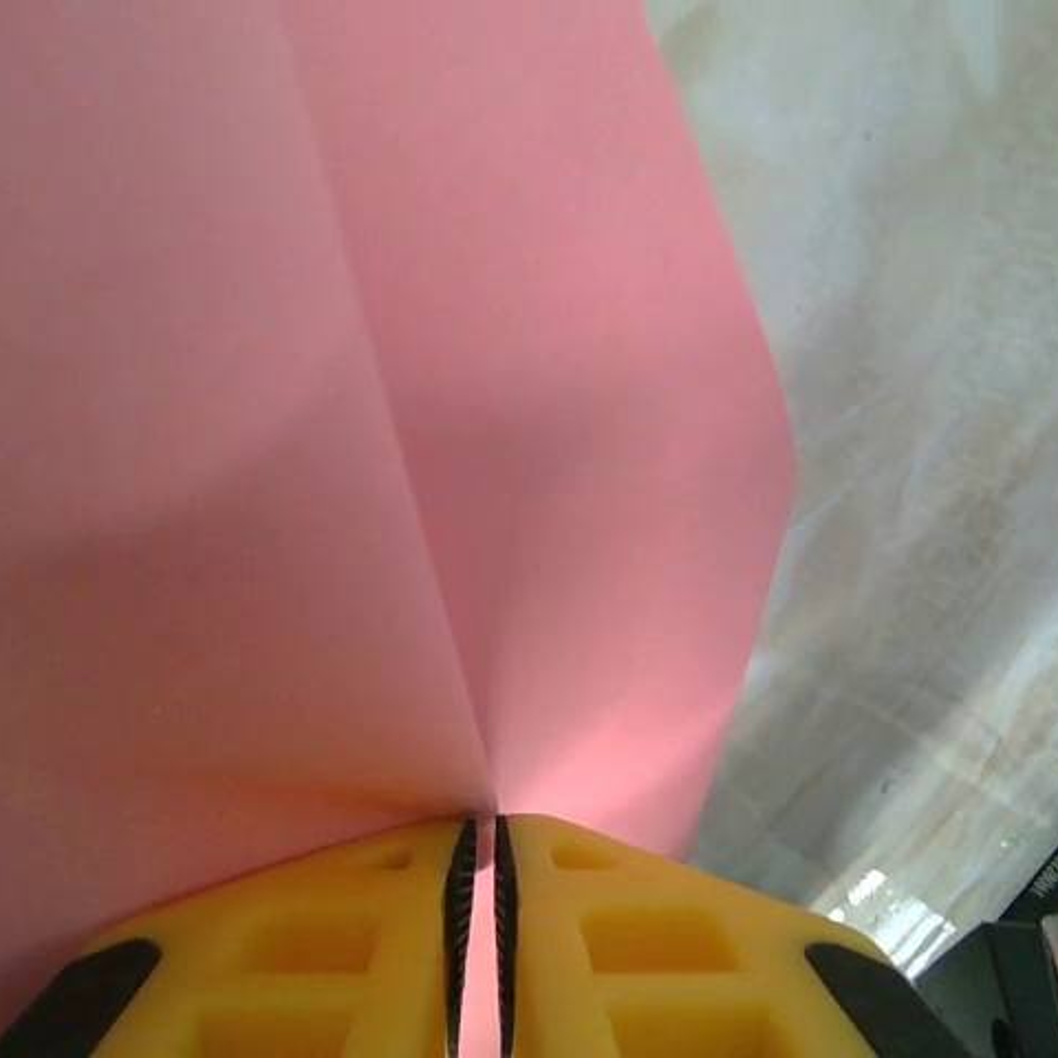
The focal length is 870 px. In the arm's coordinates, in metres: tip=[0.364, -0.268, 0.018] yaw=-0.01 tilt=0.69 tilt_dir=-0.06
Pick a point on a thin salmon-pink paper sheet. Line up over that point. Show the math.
Thin salmon-pink paper sheet: pixel (289, 441)
Going straight down, the gripper lands at: (477, 850)
Offset right in the picture ≈ -0.017 m
Offset up in the picture ≈ 0.051 m
Picture right, in the arm's axes = (cos(yaw), sin(yaw)) = (cos(-0.01), sin(-0.01)) = (1.000, -0.010)
Picture up, in the arm's axes = (-sin(yaw), cos(yaw)) = (0.010, 1.000)
Move = offset right * picture right + offset up * picture up = -0.017 * (1.000, -0.010) + 0.051 * (0.010, 1.000) = (-0.016, 0.051) m
New position = tip + move = (0.364, -0.268) + (-0.016, 0.051) = (0.348, -0.217) m
Distance to move = sqrt((-0.016)^2 + 0.051^2) = 0.053 m
Lined up before the move (within 0.02 m)? 0.053 >= 0.02, so no
